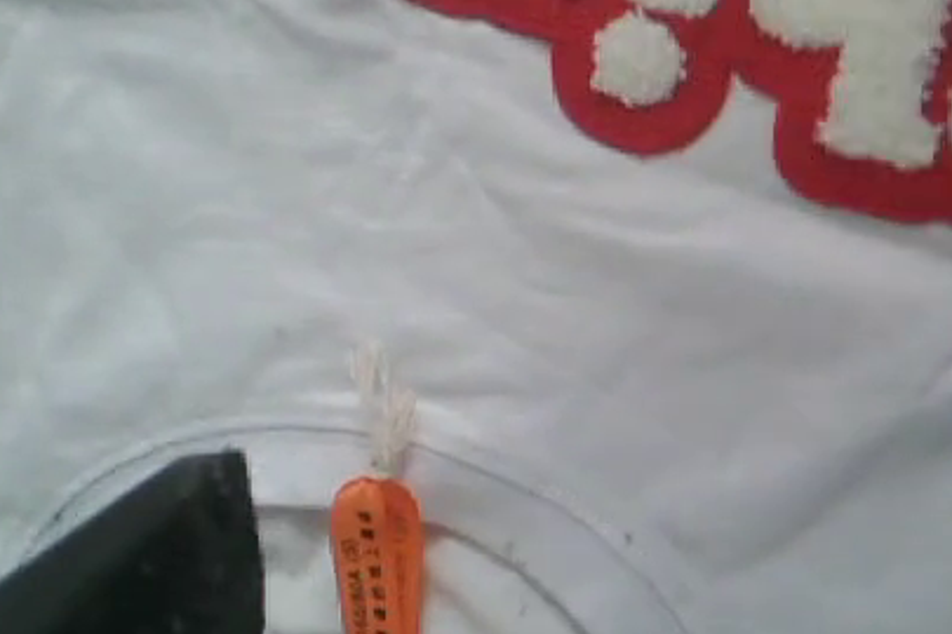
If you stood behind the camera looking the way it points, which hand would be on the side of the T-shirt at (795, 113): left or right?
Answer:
right
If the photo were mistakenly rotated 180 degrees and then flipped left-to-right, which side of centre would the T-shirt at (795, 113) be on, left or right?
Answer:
right
